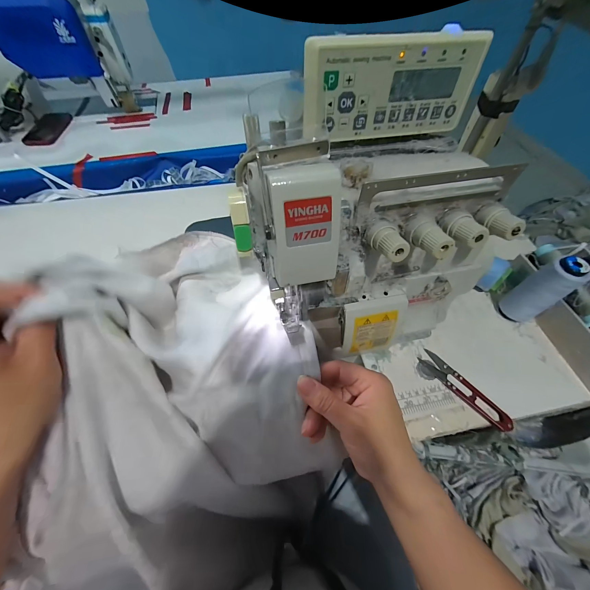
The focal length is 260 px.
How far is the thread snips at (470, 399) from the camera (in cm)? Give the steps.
Endpoints: (418, 357), (508, 432)
Real size ≈ 14.8 cm
Size in the image = √((508 - 418)² + (432 - 357)²) = 117 px
Depth = focal length · real size / size in the image = 260 · 14.8 / 117 = 32.9 cm
